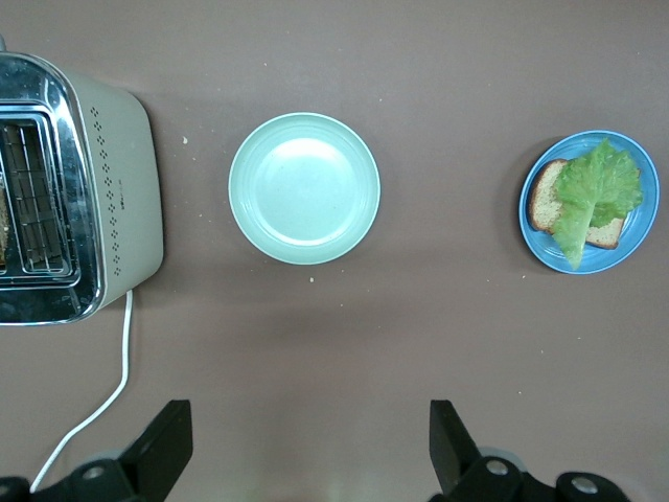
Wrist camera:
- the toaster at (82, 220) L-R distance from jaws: Left by 23 centimeters
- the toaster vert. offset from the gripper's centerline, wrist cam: Up by 8 centimeters
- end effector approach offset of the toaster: 21 centimeters
